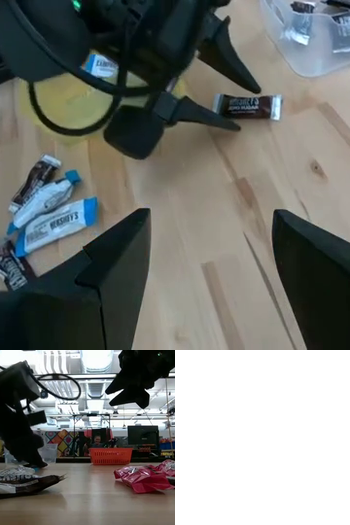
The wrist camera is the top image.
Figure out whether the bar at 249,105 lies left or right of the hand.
Right
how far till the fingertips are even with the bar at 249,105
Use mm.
238 millimetres
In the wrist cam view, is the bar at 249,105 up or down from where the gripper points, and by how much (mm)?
Up 6 millimetres
